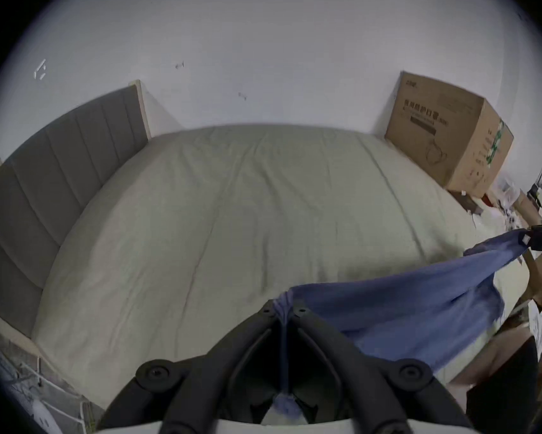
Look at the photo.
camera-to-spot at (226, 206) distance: 16.5 inches
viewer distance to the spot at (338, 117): 36.7 inches
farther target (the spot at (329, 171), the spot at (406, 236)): The spot at (329, 171)
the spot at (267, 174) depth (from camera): 20.5 inches
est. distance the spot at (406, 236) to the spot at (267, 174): 16.3 inches
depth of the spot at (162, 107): 31.9 inches
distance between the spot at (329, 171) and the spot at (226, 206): 13.5 inches
